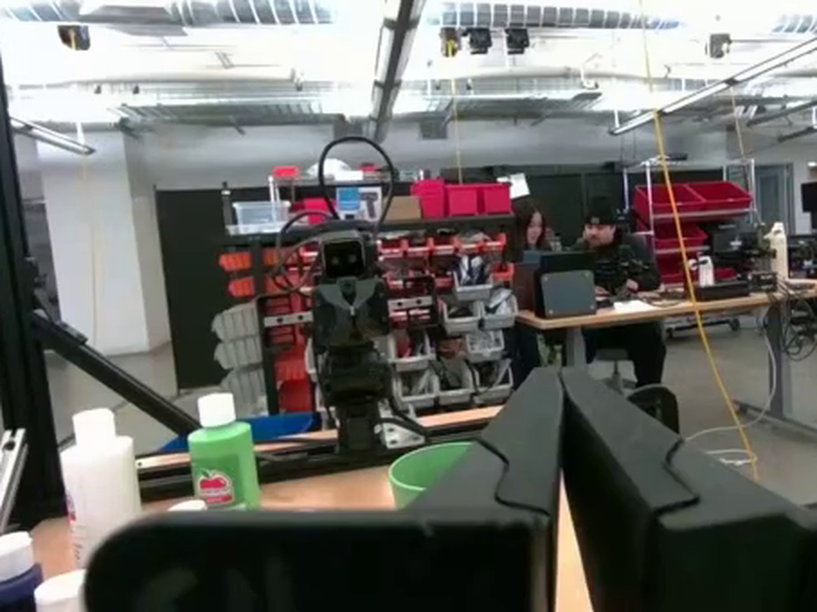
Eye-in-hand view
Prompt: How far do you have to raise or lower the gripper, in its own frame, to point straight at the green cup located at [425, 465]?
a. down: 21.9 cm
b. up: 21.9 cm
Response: a. down: 21.9 cm

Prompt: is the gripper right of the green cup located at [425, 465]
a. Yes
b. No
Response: a. Yes

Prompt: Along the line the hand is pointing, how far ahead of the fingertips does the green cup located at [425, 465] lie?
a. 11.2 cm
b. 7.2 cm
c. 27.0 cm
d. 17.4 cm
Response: c. 27.0 cm

